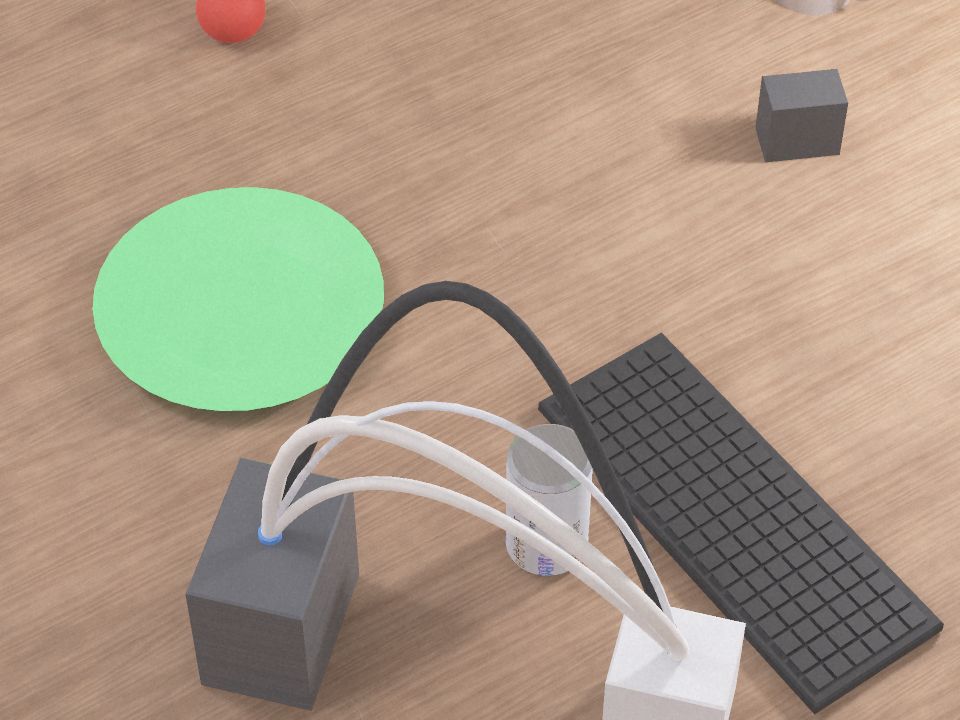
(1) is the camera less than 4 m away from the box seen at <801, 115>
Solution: yes
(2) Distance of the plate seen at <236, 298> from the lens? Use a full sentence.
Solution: Along the camera's viewing axis, the plate seen at <236, 298> is 2.14 m out.
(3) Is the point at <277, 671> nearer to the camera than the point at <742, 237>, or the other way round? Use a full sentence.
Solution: In this photo, of the point at <742, 237> and the point at <277, 671>, the one closer to the camera is the point at <277, 671>.
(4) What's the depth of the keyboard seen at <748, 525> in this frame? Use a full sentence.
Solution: The keyboard seen at <748, 525> lies at roughly 1.98 m from the camera.
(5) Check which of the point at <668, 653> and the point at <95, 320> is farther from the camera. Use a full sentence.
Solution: Between the point at <95, 320> and the point at <668, 653>, the one that lies farther from the camera is the point at <95, 320>.
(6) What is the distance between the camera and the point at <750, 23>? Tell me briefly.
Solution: The point at <750, 23> is at a depth of 2.36 m.
